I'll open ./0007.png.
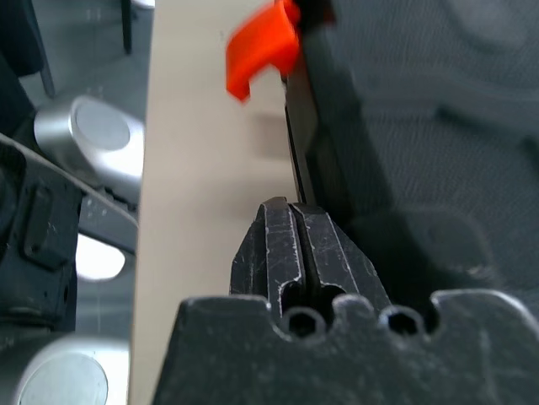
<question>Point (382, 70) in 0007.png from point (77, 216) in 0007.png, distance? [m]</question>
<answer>approximately 0.289 metres</answer>
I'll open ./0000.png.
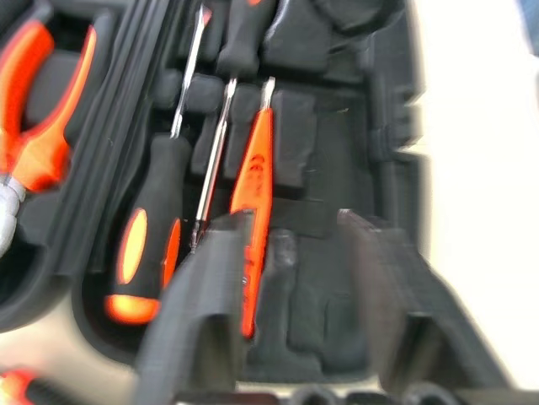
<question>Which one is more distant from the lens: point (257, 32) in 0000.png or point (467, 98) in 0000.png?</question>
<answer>point (467, 98) in 0000.png</answer>
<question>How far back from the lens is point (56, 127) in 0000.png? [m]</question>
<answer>approximately 0.154 metres</answer>
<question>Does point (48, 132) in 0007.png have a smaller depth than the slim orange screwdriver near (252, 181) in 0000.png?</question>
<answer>no</answer>
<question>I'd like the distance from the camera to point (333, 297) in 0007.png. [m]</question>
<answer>approximately 0.064 metres</answer>
